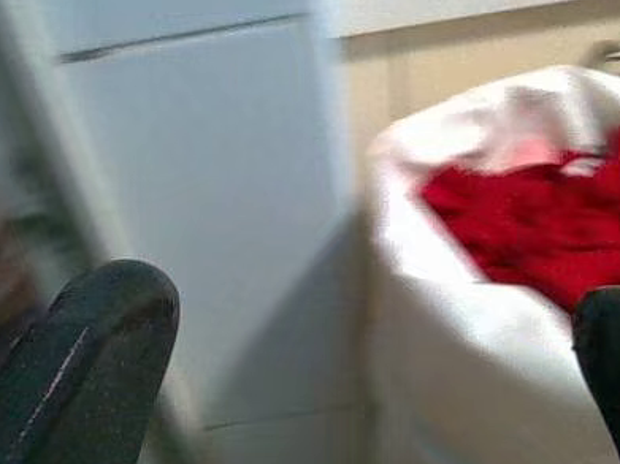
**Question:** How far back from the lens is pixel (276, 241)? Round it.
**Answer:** I'd estimate 0.36 metres.

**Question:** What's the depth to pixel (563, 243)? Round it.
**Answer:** Around 0.36 metres.

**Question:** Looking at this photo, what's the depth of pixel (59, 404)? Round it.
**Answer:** The camera is 0.07 metres from pixel (59, 404).

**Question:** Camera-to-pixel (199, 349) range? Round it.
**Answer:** Around 0.41 metres.

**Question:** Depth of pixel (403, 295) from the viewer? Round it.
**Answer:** Depth: 0.35 metres.

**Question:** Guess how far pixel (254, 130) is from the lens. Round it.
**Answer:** Approximately 0.32 metres.

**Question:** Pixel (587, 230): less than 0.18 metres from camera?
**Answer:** Nope

